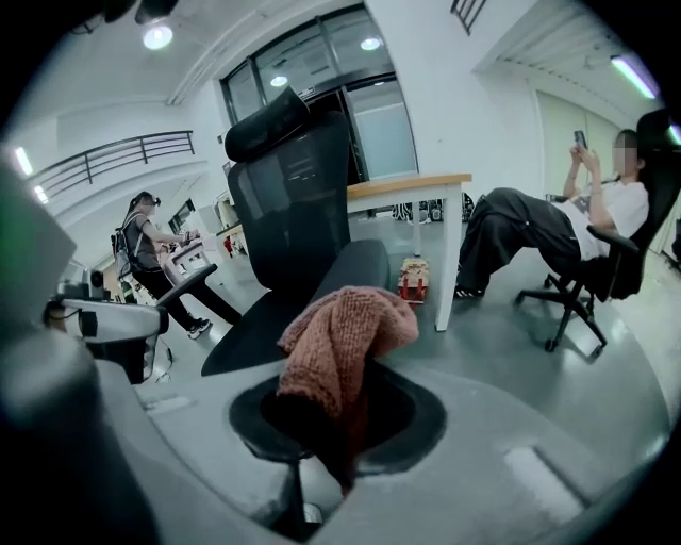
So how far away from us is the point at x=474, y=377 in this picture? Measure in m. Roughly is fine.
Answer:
about 0.53 m
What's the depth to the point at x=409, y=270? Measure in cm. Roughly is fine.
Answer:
about 105 cm
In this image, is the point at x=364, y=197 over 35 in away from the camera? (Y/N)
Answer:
N
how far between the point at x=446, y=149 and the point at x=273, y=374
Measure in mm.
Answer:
about 2975 mm
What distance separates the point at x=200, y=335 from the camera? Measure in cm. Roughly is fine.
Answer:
about 124 cm
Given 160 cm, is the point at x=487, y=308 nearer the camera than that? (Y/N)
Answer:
Y
